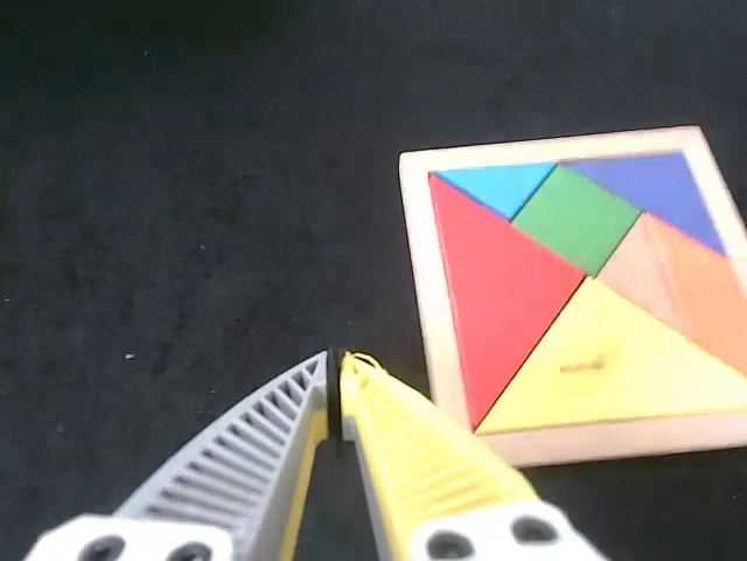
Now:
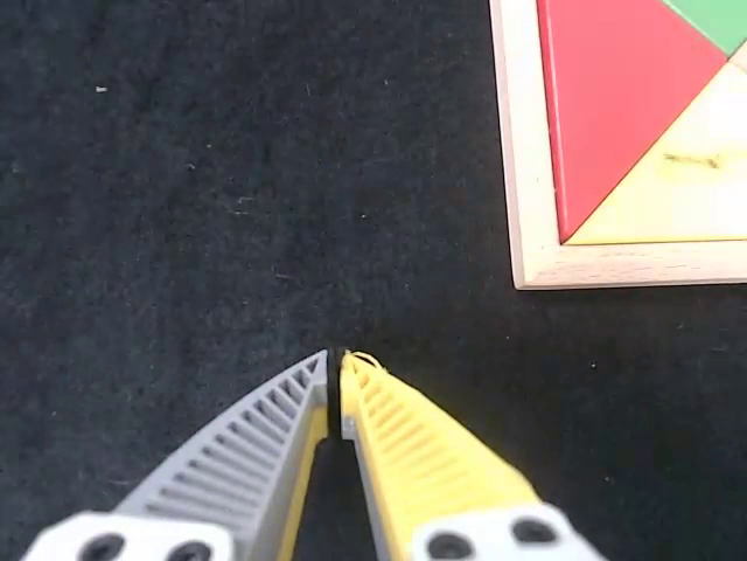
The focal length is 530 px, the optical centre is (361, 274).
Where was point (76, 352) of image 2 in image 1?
out of view
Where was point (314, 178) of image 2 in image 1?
hidden
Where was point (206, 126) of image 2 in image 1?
[212, 376]
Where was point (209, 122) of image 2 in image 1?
[215, 372]
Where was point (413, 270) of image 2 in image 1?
hidden
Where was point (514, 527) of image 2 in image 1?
on the gripper
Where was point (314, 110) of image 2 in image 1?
[296, 351]
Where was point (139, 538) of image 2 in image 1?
on the gripper
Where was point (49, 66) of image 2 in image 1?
[92, 343]
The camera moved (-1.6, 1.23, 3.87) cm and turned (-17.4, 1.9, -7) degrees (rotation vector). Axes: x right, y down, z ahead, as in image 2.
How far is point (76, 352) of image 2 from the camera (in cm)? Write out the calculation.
In image 1: out of view, so can't triangulate
Estimated depth ≈ 13.7 cm
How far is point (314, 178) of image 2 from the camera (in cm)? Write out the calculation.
In image 1: hidden, so can't triangulate
Estimated depth ≈ 14.4 cm
